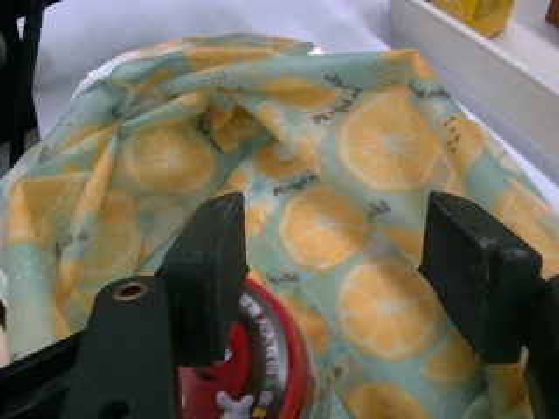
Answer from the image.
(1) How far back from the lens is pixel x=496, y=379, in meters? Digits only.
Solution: 0.136
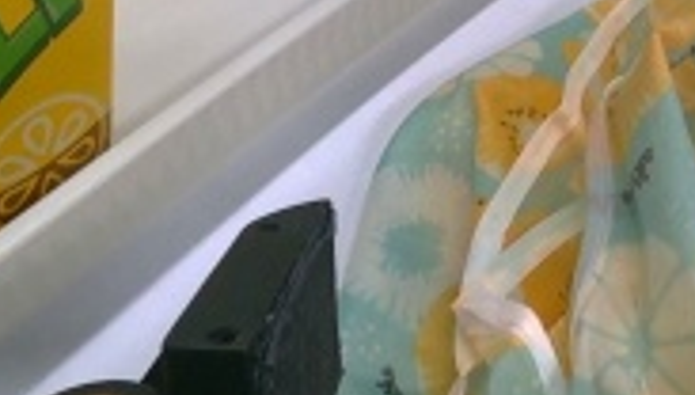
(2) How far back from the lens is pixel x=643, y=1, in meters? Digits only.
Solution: 0.249
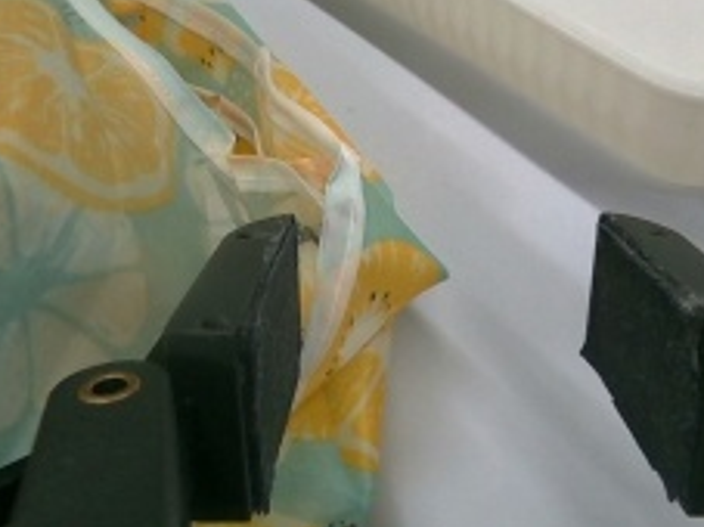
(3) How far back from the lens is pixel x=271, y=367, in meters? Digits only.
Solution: 0.080
